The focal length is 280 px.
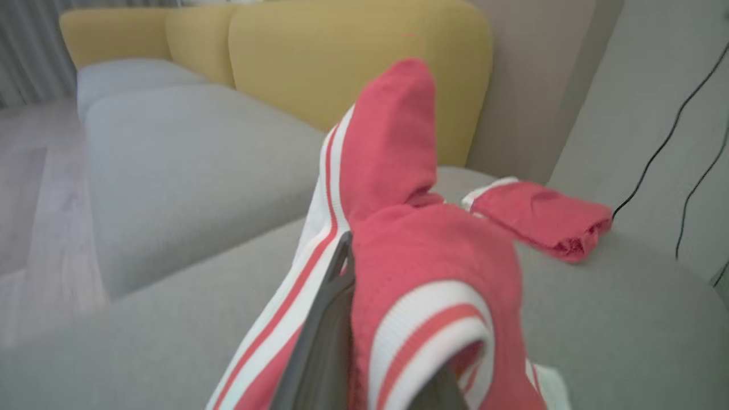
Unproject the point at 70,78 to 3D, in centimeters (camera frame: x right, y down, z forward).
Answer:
(-257.8, -121.7, 227.6)

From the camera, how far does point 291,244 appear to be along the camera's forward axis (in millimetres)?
356

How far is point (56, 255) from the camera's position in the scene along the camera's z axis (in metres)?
0.843

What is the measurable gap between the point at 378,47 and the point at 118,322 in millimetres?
664

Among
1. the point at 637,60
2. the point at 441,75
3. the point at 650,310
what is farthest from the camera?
the point at 637,60

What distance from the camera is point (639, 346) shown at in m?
0.261

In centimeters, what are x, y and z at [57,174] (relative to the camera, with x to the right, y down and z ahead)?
(-144.8, -20.0, 123.4)

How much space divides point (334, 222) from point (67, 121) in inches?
107.83

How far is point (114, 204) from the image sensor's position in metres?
0.462

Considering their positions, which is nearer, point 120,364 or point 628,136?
point 120,364

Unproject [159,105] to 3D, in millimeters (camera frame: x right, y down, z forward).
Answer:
(-659, -358, 870)

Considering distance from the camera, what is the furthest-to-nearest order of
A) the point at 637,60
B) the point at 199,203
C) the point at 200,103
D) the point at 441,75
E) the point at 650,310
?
the point at 200,103 → the point at 637,60 → the point at 441,75 → the point at 199,203 → the point at 650,310

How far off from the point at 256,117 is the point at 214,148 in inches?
9.92

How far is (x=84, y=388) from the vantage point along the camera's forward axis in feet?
0.657

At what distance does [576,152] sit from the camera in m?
0.875

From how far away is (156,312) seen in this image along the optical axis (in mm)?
263

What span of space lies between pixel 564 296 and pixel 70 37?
112.46 inches

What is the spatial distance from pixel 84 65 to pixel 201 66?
3.451ft

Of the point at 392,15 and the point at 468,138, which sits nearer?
the point at 392,15

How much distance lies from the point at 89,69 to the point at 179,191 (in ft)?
6.226

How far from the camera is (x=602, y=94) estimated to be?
0.775 metres

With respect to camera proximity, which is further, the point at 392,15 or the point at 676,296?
the point at 392,15

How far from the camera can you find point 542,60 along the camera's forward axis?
65.5 centimetres
